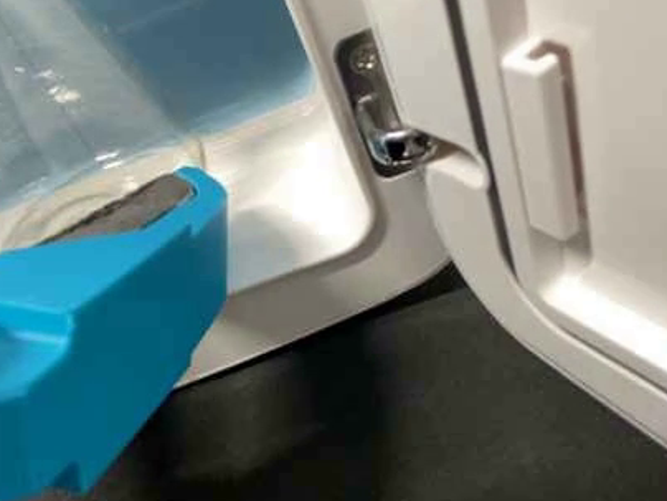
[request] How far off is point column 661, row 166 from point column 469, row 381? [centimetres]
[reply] Around 8.3 cm
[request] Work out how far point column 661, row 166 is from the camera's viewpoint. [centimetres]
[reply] Around 10.4 cm
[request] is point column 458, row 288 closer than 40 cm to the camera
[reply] Yes
